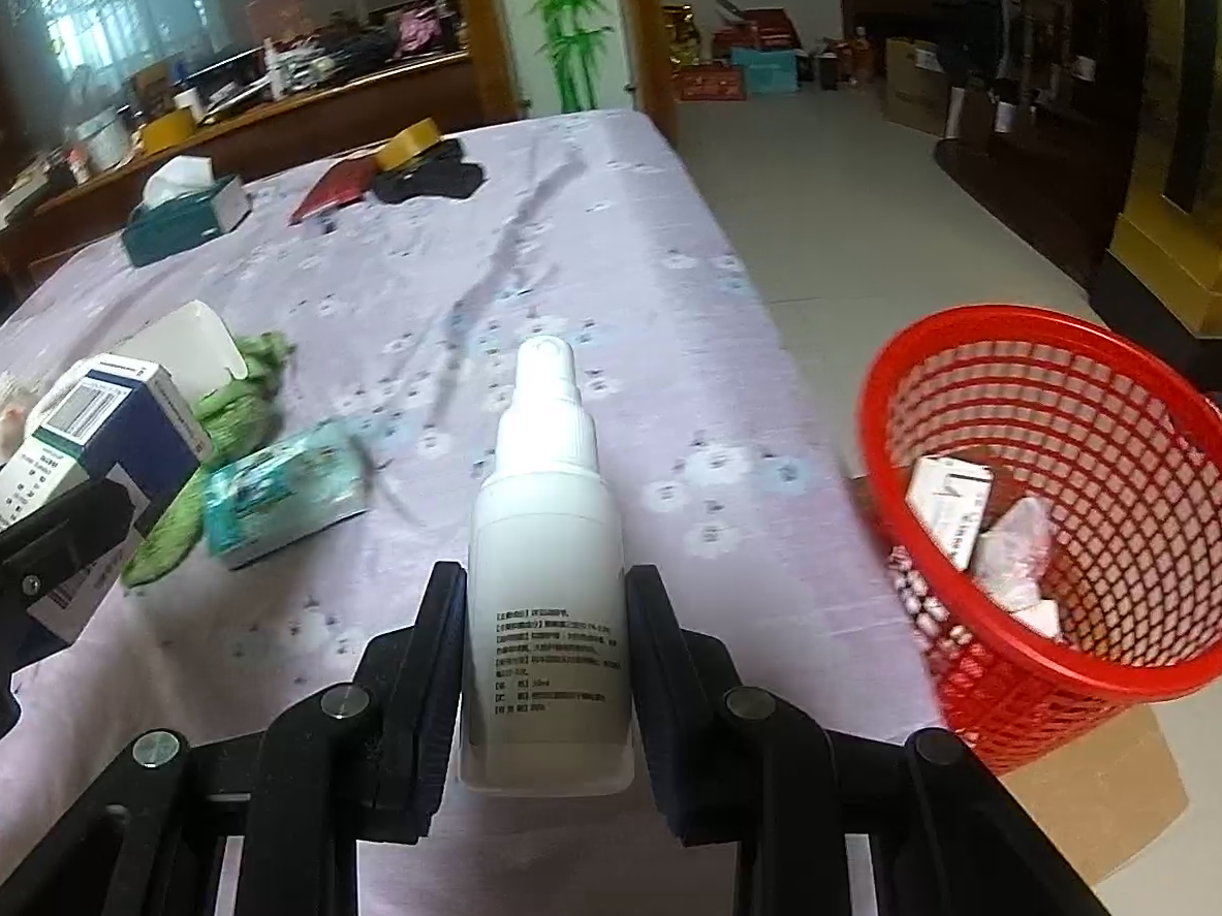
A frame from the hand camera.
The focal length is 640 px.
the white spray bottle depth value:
0.109 m
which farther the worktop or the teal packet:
The worktop
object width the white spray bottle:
0.029 m
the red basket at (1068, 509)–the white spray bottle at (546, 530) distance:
0.321 m
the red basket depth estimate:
0.253 m
